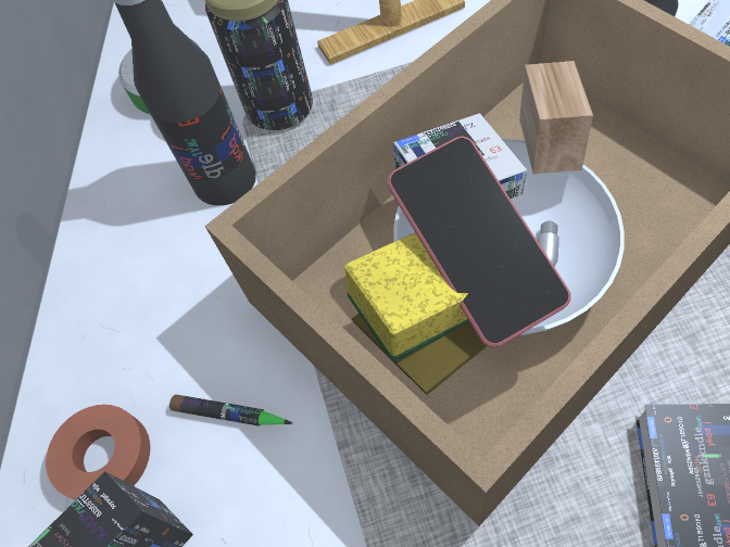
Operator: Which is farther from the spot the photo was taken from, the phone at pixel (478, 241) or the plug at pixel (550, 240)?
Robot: the plug
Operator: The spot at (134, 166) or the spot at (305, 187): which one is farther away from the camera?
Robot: the spot at (134, 166)
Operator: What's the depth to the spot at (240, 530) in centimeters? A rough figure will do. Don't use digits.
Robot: fifty-one centimetres
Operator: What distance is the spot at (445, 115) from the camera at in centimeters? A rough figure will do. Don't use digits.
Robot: sixty-one centimetres
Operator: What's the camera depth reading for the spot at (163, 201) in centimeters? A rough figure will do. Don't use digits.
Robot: sixty-six centimetres
